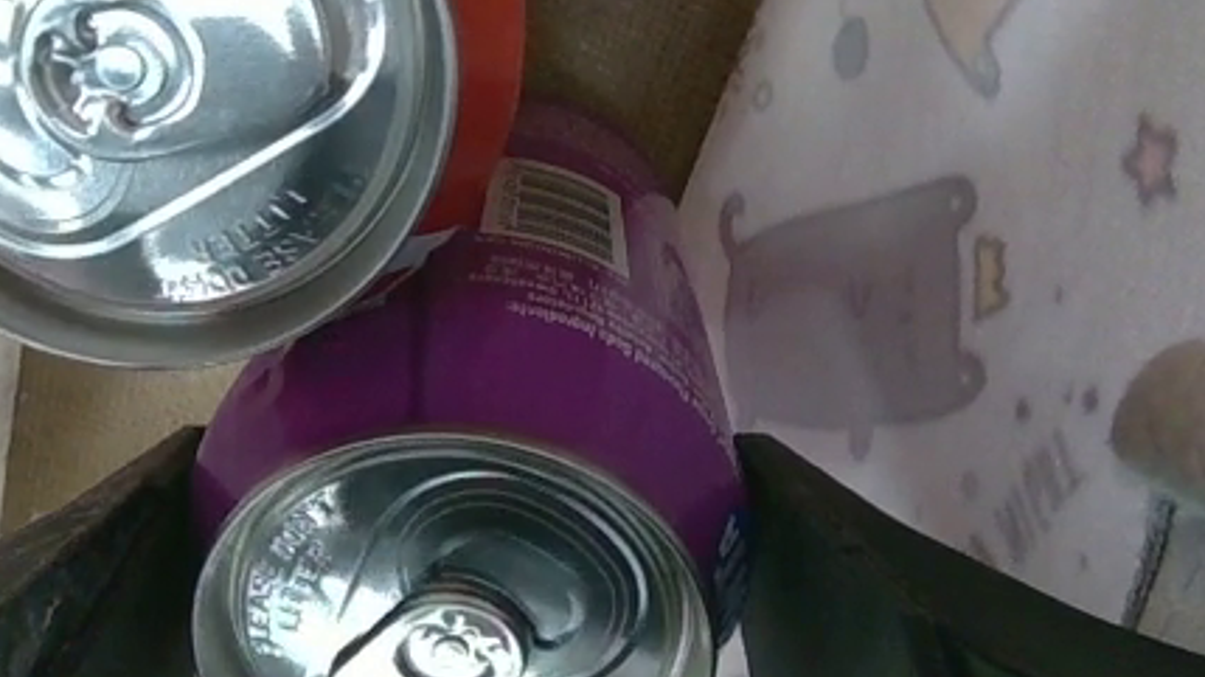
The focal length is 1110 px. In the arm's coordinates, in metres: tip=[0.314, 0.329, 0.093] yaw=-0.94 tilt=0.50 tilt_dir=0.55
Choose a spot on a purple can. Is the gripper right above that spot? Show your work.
Purple can: pixel (453, 625)
Spot straight below the gripper: (480, 445)
Gap right in the image ≈ -0.004 m
Gap up in the image ≈ 0.004 m
Image right, in the arm's axes = (cos(yaw), sin(yaw)) = (cos(-0.94), sin(-0.94)) = (0.590, -0.808)
Image up, in the arm's axes = (-sin(yaw), cos(yaw)) = (0.808, 0.590)
Move = gap right × image right + gap up × image up = -0.004 × (0.590, -0.808) + 0.004 × (0.808, 0.590) = (0.001, 0.006) m
New position = tip + move = (0.314, 0.329) + (0.001, 0.006) = (0.315, 0.335) m
Distance to move = √(0.001² + 0.006²) = 0.006 m
Lined up (within 0.02 m)? 0.006 < 0.02, so yes
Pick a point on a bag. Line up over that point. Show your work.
Bag: pixel (1015, 175)
Spot straight below the gripper: (480, 445)
Gap right in the image ≈ 0.055 m
Gap up in the image ≈ 0.044 m
Image right, in the arm's axes = (cos(yaw), sin(yaw)) = (cos(-0.94), sin(-0.94)) = (0.590, -0.808)
Image up, in the arm's axes = (-sin(yaw), cos(yaw)) = (0.808, 0.590)
Move = gap right × image right + gap up × image up = 0.055 × (0.590, -0.808) + 0.044 × (0.808, 0.590) = (0.068, -0.018) m
New position = tip + move = (0.314, 0.329) + (0.068, -0.018) = (0.382, 0.311) m
Distance to move = √(0.068² + (-0.018)²) = 0.070 m
Lined up already (within 0.02 m)? 0.070 ≥ 0.02, so no
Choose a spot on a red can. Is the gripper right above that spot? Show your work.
Red can: pixel (116, 21)
Spot straight below the gripper: (480, 445)
Gap right in the image ≈ -0.030 m
Gap up in the image ≈ 0.061 m
Image right, in the arm's axes = (cos(yaw), sin(yaw)) = (cos(-0.94), sin(-0.94)) = (0.590, -0.808)
Image up, in the arm's axes = (-sin(yaw), cos(yaw)) = (0.808, 0.590)
Move = gap right × image right + gap up × image up = -0.030 × (0.590, -0.808) + 0.061 × (0.808, 0.590) = (0.032, 0.060) m
New position = tip + move = (0.314, 0.329) + (0.032, 0.060) = (0.346, 0.389) m
Distance to move = √(0.032² + 0.060²) = 0.068 m
Lined up (within 0.02 m)? 0.068 ≥ 0.02, so no
